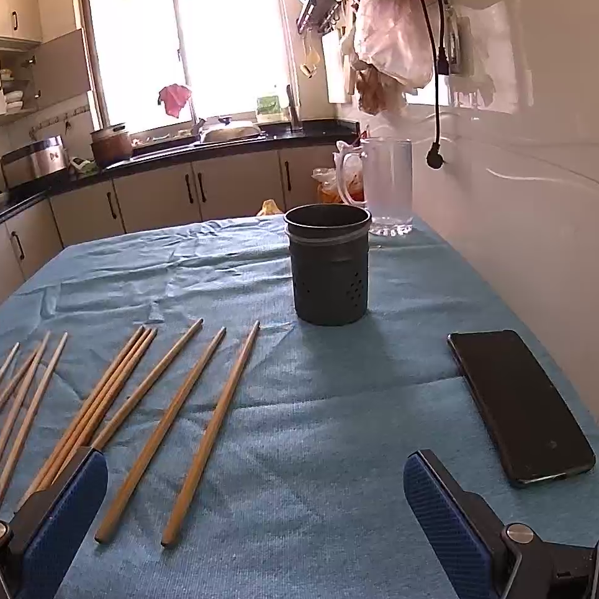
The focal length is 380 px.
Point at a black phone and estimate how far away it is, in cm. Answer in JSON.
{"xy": [535, 434], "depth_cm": 20.2}
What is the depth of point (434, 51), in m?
0.520
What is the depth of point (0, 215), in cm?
120.0
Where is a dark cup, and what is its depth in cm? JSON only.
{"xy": [329, 234], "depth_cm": 30.6}
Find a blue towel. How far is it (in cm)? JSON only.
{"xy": [305, 596], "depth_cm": 15.8}
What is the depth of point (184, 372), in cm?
32.8
